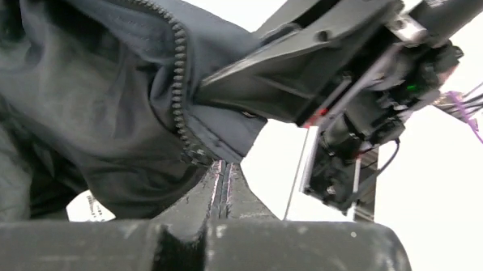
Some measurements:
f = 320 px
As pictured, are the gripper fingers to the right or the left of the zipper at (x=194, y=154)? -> right
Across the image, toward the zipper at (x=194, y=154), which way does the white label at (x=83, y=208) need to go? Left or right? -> right
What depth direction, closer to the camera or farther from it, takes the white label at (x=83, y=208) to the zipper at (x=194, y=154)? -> closer
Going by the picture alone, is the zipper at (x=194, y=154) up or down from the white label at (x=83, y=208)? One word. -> up
